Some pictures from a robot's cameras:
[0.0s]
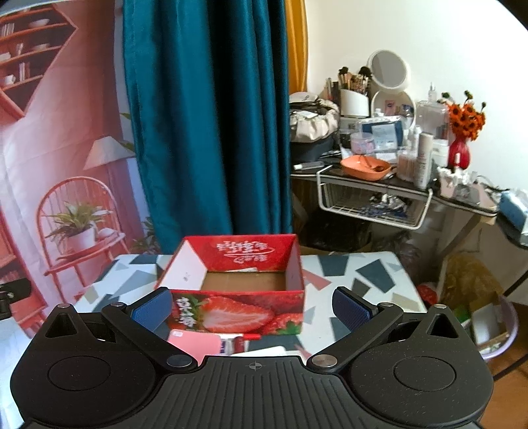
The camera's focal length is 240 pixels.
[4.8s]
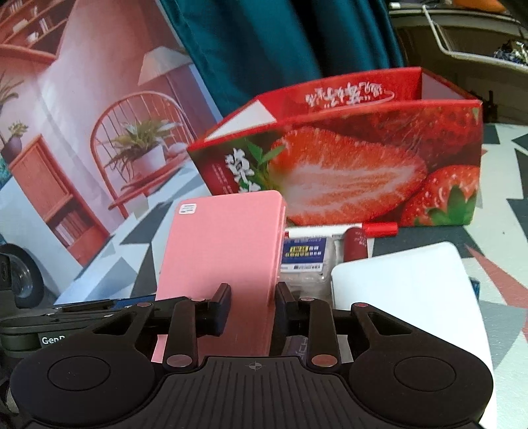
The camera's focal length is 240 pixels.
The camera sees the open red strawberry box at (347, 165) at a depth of 20.3 cm.
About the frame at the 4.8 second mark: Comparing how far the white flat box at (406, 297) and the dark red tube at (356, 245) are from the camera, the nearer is the white flat box.
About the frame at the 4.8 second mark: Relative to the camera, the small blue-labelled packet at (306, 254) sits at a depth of 21.8 cm.
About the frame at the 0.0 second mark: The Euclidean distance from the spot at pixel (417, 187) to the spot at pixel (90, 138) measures 123.1 cm.
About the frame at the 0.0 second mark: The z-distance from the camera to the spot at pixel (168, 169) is 64.1 cm.
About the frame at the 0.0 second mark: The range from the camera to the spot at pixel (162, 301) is 11.3 cm.
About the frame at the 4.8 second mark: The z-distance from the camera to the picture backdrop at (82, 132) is 72.4 cm.
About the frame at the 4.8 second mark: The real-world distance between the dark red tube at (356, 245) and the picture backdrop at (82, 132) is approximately 98.2 cm.
